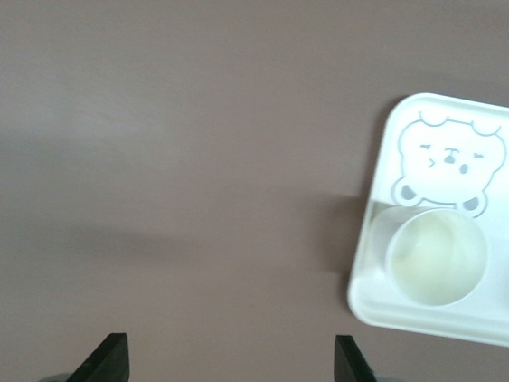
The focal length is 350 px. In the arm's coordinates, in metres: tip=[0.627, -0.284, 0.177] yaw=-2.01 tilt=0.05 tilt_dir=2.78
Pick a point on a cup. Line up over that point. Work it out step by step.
Cup: pixel (432, 251)
Spot straight below the gripper: (242, 259)
Error right in the image ≈ 0.184 m
Error up in the image ≈ 0.005 m
Image right, in the arm's axes = (cos(yaw), sin(yaw)) = (cos(-2.01), sin(-2.01)) = (-0.425, -0.905)
Image up, in the arm's axes = (-sin(yaw), cos(yaw)) = (0.905, -0.425)
Move = error right × image right + error up × image up = 0.184 × (-0.425, -0.905) + 0.005 × (0.905, -0.425) = (-0.074, -0.169) m
Target = tip + move = (0.627, -0.284) + (-0.074, -0.169) = (0.553, -0.453) m
Distance to move = √((-0.074)² + (-0.169)²) = 0.184 m
Already lined up (within 0.02 m)? 0.184 ≥ 0.02, so no
